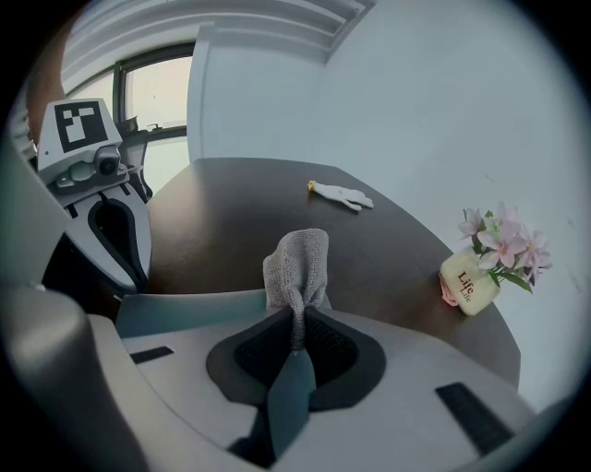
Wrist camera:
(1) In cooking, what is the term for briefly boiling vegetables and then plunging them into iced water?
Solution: Blanching
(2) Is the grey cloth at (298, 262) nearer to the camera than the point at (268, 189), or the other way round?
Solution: the grey cloth at (298, 262)
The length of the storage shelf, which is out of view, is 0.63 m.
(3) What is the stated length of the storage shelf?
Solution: The stated length of the storage shelf is 0.63 m.
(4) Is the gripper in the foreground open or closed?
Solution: Closed on the grey fabric
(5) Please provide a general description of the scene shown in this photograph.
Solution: The photograph is a wide-angle view over a dark table set in a room with pale walls and a window. On the table are a white glove and a pot of pink flowers, and a piece of grey fabric is at the jaws of the gripper in the foreground. A second gripper-like device is visible on the left.
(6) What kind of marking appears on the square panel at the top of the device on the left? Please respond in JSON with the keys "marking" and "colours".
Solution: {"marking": "square fiducial-style pattern", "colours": ["black", "white"]}
